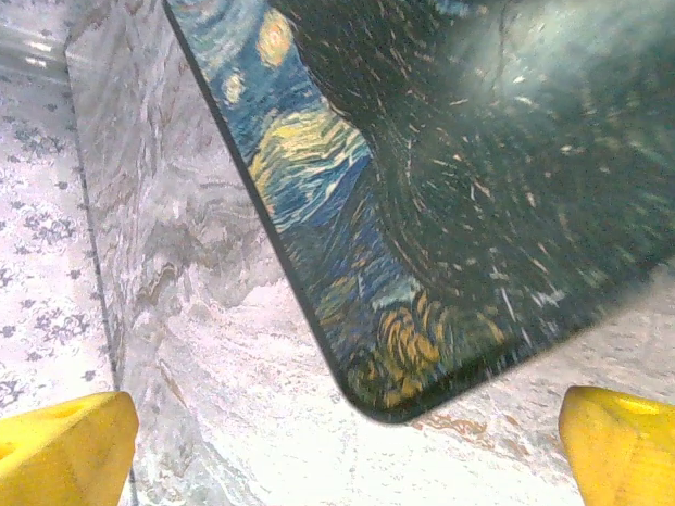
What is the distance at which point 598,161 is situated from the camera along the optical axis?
6.2 cm

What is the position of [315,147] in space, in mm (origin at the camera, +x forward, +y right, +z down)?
(104, -5, -26)

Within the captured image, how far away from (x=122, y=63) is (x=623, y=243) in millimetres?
462

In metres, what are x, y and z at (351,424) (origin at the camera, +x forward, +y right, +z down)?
(0.211, 0.007, 0.085)

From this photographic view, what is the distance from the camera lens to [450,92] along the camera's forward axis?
0.259 feet

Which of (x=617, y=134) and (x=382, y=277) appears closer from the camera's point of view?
(x=617, y=134)

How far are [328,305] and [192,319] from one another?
24.3cm

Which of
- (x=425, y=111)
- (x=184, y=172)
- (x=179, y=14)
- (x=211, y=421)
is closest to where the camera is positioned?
(x=425, y=111)

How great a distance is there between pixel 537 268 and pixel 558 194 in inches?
0.48

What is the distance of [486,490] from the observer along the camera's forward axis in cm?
16.3

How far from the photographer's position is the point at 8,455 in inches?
2.60

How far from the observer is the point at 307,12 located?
4.17 inches

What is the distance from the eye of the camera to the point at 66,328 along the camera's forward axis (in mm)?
455

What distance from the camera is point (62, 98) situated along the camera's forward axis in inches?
22.15

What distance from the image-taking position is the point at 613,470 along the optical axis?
0.249ft

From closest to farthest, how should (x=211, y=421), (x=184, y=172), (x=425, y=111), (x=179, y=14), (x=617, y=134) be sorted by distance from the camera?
(x=617, y=134), (x=425, y=111), (x=179, y=14), (x=211, y=421), (x=184, y=172)

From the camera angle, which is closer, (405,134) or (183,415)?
(405,134)

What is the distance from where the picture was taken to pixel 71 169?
0.531 m

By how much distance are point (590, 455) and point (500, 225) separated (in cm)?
5.1

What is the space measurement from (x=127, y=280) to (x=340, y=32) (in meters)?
0.371

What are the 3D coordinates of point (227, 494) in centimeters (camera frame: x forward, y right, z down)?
(28.8, -7.5, 16.5)

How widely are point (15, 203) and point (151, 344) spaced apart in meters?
0.262
